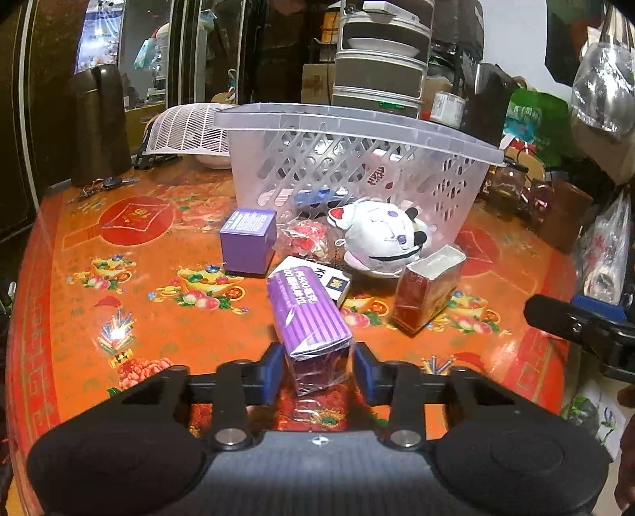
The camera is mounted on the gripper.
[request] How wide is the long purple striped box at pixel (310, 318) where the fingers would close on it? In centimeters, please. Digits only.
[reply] 3.5
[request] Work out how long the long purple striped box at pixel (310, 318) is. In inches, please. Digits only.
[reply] 3.0
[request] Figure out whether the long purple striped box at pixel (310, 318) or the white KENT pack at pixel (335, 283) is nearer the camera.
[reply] long purple striped box
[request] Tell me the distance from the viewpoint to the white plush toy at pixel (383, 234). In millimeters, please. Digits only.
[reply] 223
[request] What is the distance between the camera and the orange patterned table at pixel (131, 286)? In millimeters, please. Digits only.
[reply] 226
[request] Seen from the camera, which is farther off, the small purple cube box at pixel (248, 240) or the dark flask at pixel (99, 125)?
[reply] dark flask
